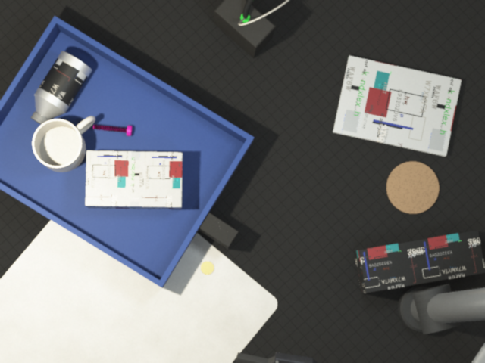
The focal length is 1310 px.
Give me the depth of the surface at column 286, row 333. (Unit: meters) about 2.28 meters
Could you check if the box at column 134, row 180 is closer to the camera than 1 meter? (yes/no) no
Could you estimate how far the surface at column 420, row 177 is from the camera? (Unit: meters) about 2.31 meters
